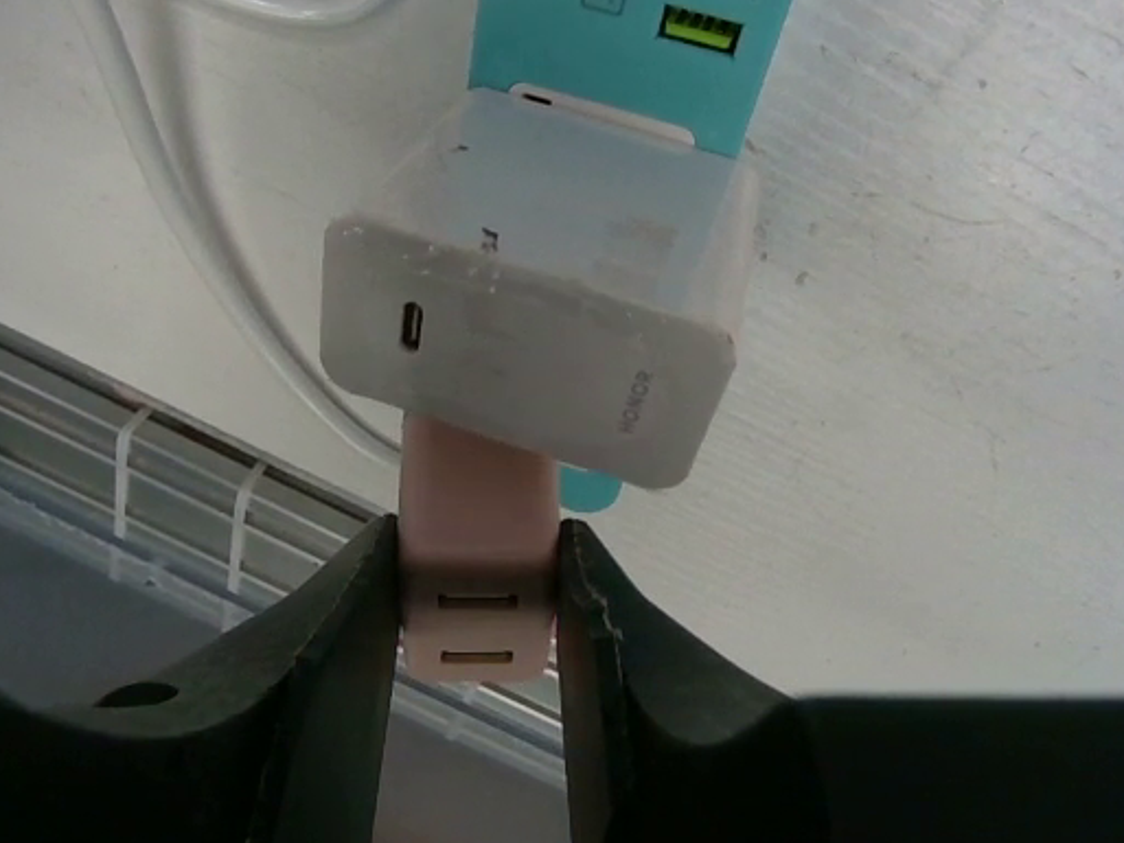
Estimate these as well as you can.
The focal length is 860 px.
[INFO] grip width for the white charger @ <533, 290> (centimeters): 5.0
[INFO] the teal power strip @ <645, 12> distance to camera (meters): 0.134
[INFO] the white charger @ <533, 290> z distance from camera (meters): 0.107
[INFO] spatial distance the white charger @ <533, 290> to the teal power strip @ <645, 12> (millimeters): 59
